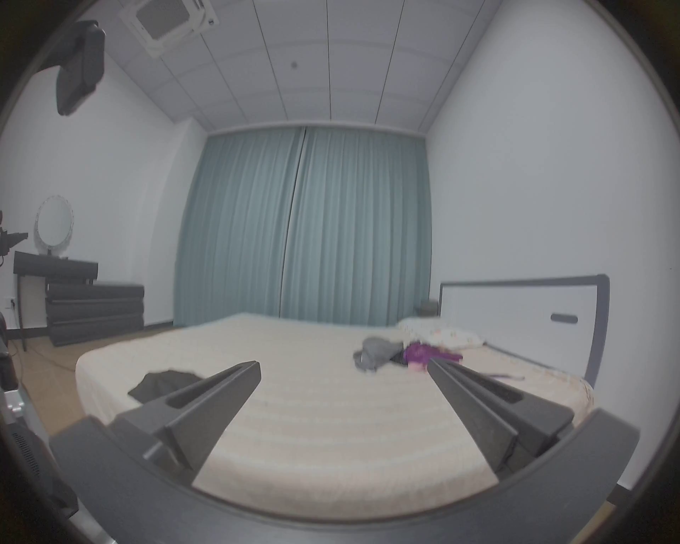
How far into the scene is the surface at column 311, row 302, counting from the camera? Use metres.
That's 1.978 metres.

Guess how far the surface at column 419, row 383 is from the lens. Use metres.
I'd estimate 0.624 metres.

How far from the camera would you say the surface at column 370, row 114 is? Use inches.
Approximately 73.3 inches.

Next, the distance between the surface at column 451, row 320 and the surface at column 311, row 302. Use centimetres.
Best guess: 140.0 centimetres.

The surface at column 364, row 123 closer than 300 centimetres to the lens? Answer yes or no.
Yes

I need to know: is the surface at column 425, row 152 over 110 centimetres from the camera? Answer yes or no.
Yes

